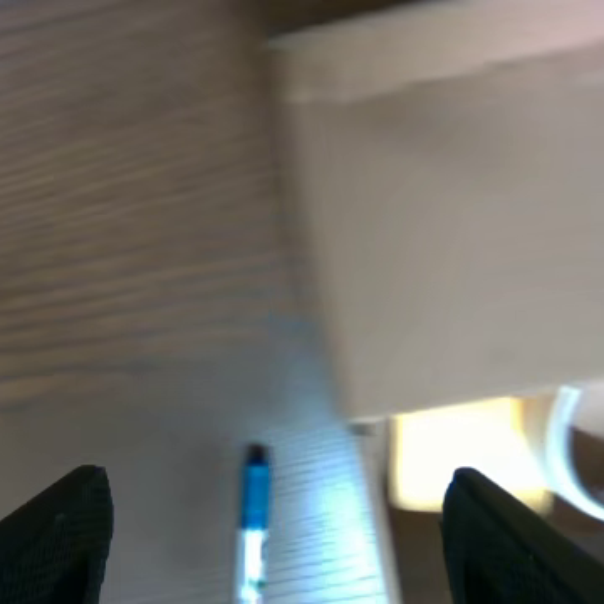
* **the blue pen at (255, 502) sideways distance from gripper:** Left by 9 mm
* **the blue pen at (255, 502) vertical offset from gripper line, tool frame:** Down by 163 mm
